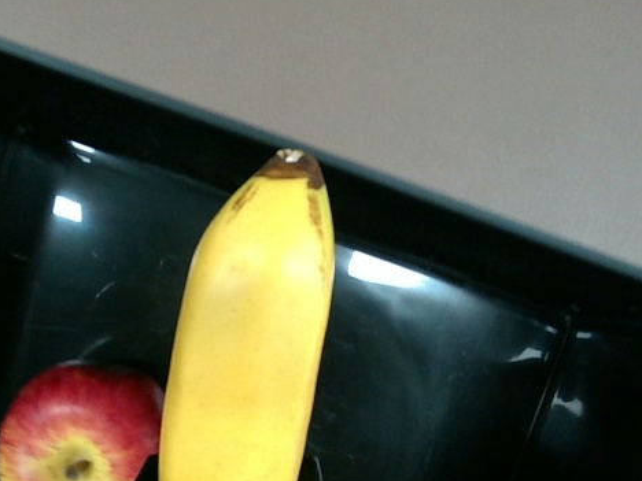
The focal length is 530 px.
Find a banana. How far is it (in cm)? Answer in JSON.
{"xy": [254, 309], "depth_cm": 11.8}
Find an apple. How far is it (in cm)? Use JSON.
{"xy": [77, 435], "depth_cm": 20.4}
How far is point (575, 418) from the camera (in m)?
0.256
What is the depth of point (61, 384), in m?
0.209
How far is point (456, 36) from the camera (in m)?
0.262
